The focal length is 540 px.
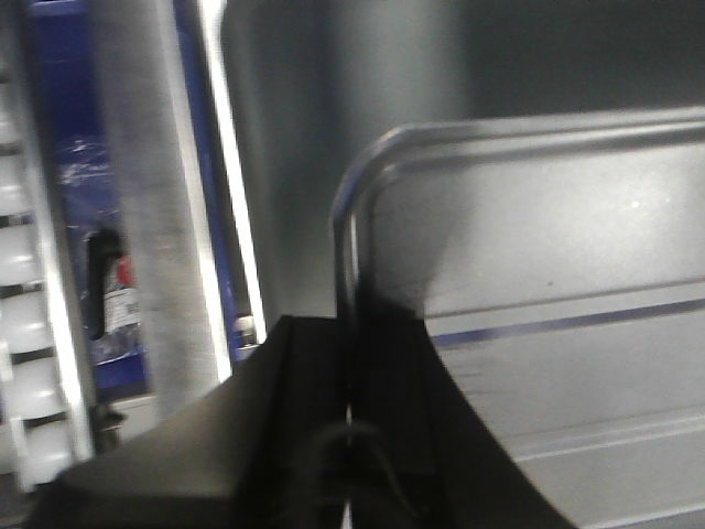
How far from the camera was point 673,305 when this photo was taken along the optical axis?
0.142 metres

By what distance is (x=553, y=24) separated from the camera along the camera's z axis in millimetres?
256

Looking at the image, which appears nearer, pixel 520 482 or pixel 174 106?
pixel 520 482

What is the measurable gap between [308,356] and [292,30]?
18.0 cm

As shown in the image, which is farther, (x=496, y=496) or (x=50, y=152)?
(x=50, y=152)

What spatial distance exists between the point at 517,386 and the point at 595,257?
38 millimetres

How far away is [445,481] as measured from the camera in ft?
0.213

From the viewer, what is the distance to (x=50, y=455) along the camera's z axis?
0.279 metres

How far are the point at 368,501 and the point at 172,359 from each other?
0.181 m

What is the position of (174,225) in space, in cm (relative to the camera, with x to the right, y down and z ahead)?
(-7.1, -0.6, 23.4)

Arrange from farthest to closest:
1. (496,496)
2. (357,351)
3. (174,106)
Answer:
(174,106), (357,351), (496,496)

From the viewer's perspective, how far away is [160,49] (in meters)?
0.223

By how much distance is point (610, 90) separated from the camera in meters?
0.262

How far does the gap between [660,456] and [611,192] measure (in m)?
0.084

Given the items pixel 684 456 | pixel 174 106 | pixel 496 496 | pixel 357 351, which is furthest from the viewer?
pixel 174 106

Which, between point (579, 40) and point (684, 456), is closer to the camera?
point (684, 456)

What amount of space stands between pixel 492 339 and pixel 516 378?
0.043ft

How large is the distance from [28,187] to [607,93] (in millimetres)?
284

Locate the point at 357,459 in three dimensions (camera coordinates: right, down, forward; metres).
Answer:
(0.002, 0.030, 0.075)

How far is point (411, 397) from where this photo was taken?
0.088 meters

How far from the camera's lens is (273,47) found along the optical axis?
0.776 ft

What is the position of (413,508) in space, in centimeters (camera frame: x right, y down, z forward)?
(0.9, 3.4, 7.0)

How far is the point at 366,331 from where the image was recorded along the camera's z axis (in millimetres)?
112
